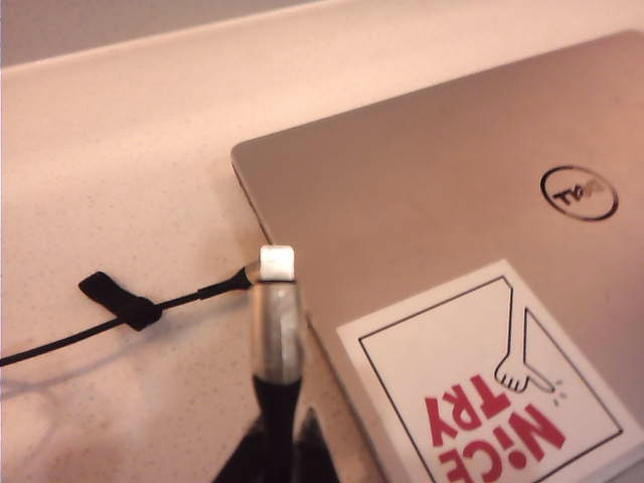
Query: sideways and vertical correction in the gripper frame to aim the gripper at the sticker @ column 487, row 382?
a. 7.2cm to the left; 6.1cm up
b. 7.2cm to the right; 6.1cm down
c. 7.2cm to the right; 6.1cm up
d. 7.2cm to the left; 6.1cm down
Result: b. 7.2cm to the right; 6.1cm down
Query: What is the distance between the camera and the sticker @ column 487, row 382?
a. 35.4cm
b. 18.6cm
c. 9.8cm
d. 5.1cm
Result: b. 18.6cm
